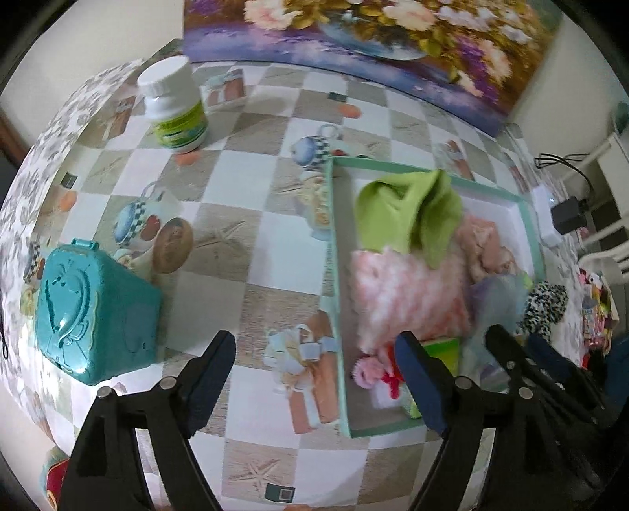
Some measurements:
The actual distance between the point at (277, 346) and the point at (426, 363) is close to 13 centimeters.
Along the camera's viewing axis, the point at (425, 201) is 16 centimeters out.
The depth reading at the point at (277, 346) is 18 centimeters.
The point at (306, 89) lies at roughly 26 centimeters from the camera.
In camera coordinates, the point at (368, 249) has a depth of 21 centimeters.
